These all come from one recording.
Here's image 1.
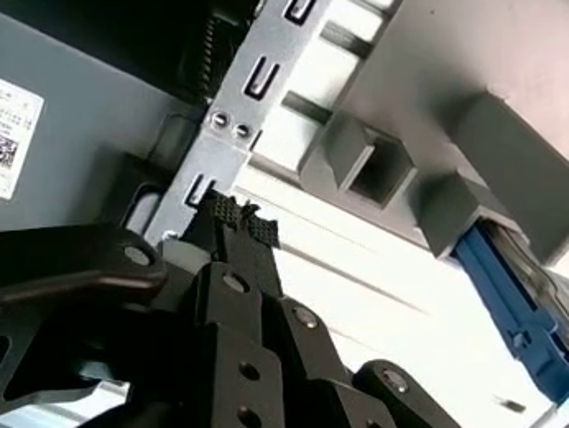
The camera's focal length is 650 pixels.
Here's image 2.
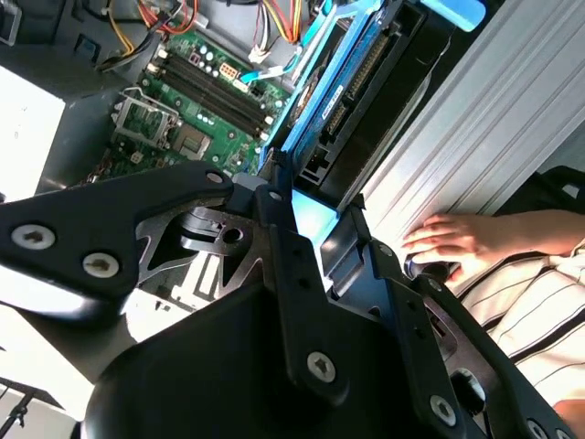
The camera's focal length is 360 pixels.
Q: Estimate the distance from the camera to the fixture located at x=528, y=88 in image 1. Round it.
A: 0.37 meters
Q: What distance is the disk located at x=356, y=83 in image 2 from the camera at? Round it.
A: 0.13 meters
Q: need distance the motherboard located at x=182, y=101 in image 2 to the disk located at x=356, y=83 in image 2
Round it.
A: 0.36 meters
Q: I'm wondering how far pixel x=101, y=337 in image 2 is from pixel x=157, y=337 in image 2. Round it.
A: 0.01 meters
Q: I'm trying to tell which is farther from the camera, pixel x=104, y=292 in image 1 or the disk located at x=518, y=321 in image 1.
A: the disk located at x=518, y=321 in image 1
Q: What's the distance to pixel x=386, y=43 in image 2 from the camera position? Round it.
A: 0.13 meters
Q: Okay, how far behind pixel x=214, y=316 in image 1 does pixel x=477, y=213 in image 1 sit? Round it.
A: 0.25 meters
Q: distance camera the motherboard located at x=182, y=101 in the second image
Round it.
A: 0.44 meters
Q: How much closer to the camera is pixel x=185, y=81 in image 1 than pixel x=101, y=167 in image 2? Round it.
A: 0.27 meters
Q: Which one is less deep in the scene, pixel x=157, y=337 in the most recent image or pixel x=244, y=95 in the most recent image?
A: pixel x=157, y=337 in the most recent image
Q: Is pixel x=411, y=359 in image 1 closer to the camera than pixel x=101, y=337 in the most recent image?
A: nope
